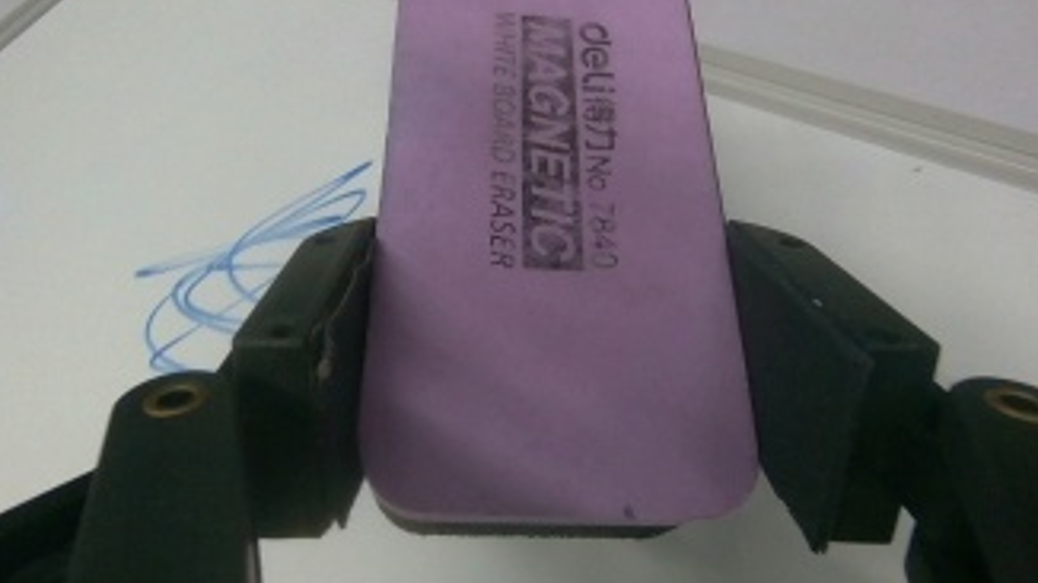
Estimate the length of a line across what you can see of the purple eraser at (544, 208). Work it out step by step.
Actual span ≈ 4.7 cm
Opposite edges: (380, 208), (721, 208)
Span in the image = 721 - 380 = 341 px
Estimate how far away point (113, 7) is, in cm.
31.1
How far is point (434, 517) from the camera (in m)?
0.080
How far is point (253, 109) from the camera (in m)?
0.253
